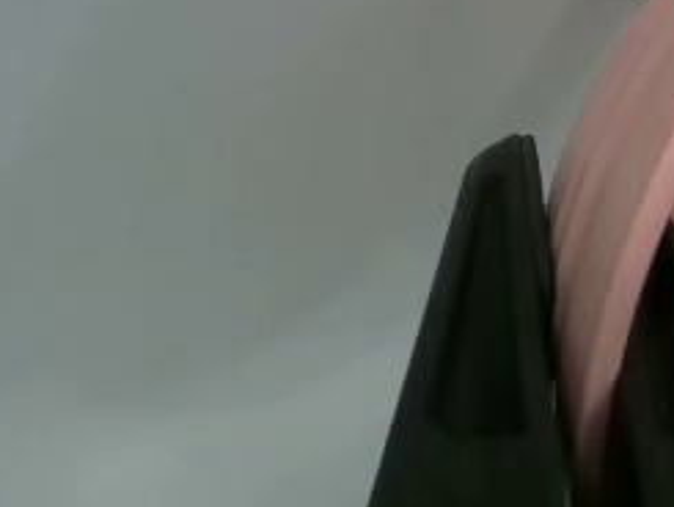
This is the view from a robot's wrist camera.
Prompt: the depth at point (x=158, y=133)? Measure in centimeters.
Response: 17.8 cm or so.

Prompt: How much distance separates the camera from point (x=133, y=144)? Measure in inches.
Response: I'd estimate 7.0 in.

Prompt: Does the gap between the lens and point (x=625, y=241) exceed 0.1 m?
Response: no

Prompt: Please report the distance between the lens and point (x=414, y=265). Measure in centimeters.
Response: Roughly 24.3 cm from the viewpoint.

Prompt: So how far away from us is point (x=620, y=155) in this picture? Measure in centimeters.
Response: 8.9 cm from the camera.

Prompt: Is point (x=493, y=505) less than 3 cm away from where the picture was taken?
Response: no

